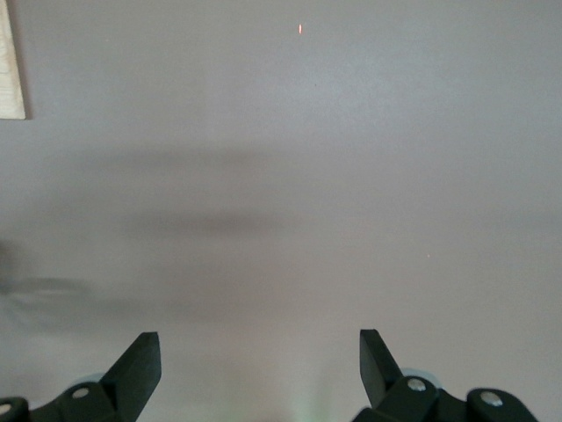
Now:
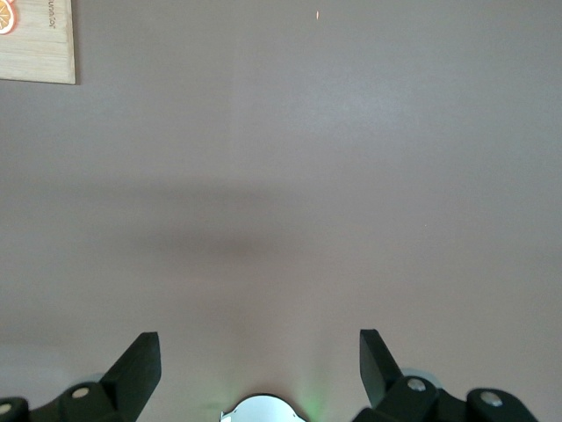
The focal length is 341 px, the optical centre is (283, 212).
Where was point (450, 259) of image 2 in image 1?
[455, 290]
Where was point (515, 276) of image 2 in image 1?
[524, 304]
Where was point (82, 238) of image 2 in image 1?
[52, 287]
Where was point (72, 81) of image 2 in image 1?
[21, 116]
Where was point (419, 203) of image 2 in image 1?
[420, 233]
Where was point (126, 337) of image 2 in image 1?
hidden
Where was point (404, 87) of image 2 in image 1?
[401, 108]
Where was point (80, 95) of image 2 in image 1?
[32, 131]
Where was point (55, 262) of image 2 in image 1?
[23, 314]
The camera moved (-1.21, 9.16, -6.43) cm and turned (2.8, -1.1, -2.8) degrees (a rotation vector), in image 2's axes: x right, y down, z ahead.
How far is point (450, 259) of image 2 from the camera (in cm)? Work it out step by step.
Match in image 1: (455, 290)
Lens distortion: small
With the camera's turn undone = (455, 290) rotated by (-2.8, 1.1, 2.8) degrees = (461, 317)
Parallax in y = 317 - 259 = 58 px
Pixels from centre = 317 - 212 = 105 px
Depth = (focal length × move down - pixels from centre × move ahead) / parallax = (341 × 9.16 - 105 × (-6.43)) / 58 = (3123.56 - (-675.15)) / 58 = 3798.71 / 58 = 65.5 cm
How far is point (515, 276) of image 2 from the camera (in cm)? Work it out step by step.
Match in image 1: (524, 304)
Lens distortion: small
With the camera's turn undone = (524, 304) rotated by (-2.8, 1.1, 2.8) degrees = (532, 336)
Parallax in y = 336 - 276 = 60 px
Pixels from centre = 336 - 212 = 124 px
Depth = (focal length × move down - pixels from centre × move ahead) / parallax = (341 × 9.16 - 124 × (-6.43)) / 60 = (3123.56 - (-797.32)) / 60 = 3920.88 / 60 = 65.3 cm
